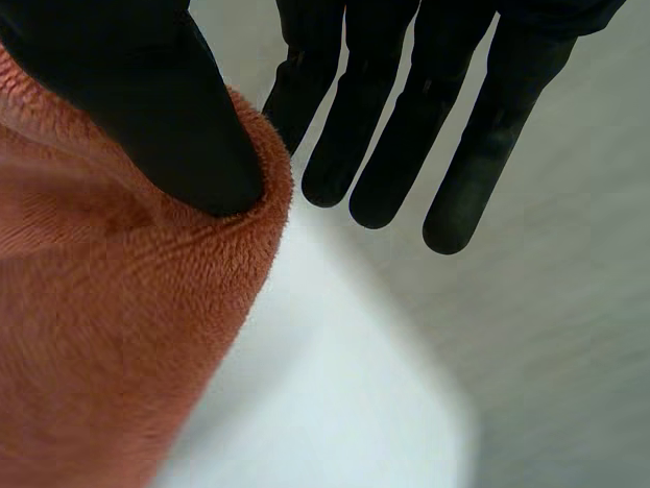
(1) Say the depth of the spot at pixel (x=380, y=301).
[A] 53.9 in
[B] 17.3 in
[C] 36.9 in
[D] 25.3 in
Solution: [D] 25.3 in
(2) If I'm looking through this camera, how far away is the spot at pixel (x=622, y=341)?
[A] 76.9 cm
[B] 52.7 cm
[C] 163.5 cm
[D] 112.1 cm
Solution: [B] 52.7 cm
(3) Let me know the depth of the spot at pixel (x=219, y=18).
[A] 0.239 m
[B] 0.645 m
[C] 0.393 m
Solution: [B] 0.645 m
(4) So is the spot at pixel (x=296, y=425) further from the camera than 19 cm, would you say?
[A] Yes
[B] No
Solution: [A] Yes
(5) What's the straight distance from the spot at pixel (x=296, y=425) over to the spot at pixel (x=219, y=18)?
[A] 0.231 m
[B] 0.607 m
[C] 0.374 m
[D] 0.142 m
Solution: [B] 0.607 m
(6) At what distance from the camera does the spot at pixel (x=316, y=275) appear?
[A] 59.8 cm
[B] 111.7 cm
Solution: [A] 59.8 cm
